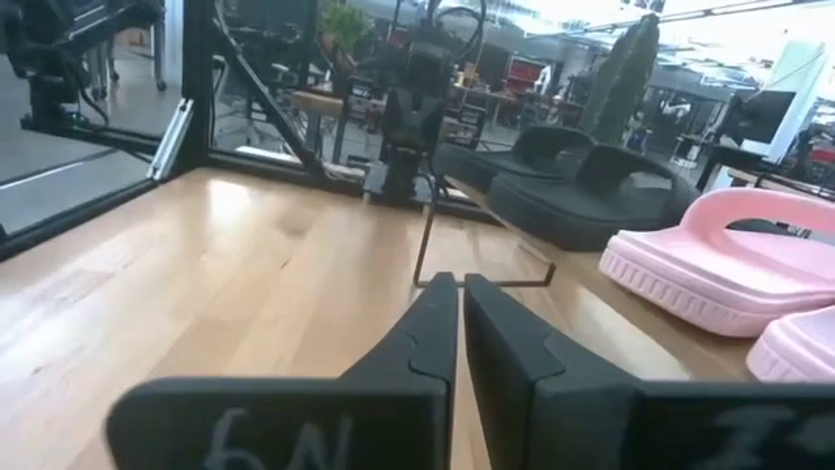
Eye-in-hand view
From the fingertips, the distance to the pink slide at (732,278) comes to 0.150 metres.
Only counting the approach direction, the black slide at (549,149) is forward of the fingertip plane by 0.330 metres.
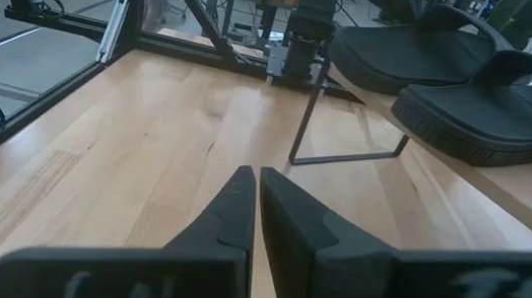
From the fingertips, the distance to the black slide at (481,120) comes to 0.203 metres.
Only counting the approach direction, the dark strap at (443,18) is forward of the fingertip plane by 0.269 metres.
